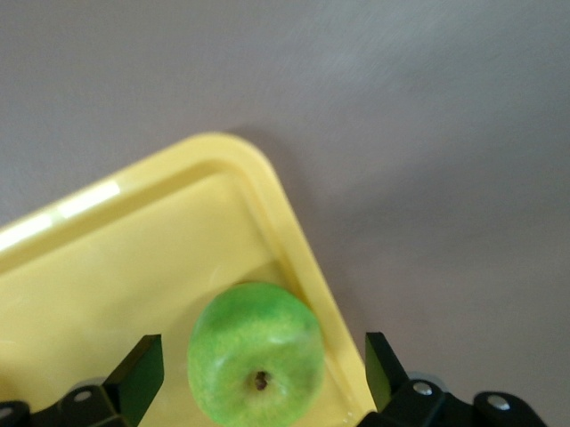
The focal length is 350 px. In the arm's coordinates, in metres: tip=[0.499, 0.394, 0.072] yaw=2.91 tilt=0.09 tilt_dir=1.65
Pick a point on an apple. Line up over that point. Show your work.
Apple: pixel (256, 352)
Where the gripper would land: (264, 332)
Offset right in the image ≈ -0.004 m
Offset up in the image ≈ -0.008 m
Image right, in the arm's axes = (cos(yaw), sin(yaw)) = (cos(2.91), sin(2.91)) = (-0.973, 0.230)
Image up, in the arm's axes = (-sin(yaw), cos(yaw)) = (-0.230, -0.973)
Move = offset right * image right + offset up * image up = -0.004 * (-0.973, 0.230) + (-0.008) * (-0.230, -0.973) = (0.006, 0.007) m
New position = tip + move = (0.499, 0.394) + (0.006, 0.007) = (0.505, 0.401) m
Distance to move = sqrt(0.006^2 + 0.007^2) = 0.009 m
Already lined up (within 0.02 m)? 0.009 < 0.02, so yes
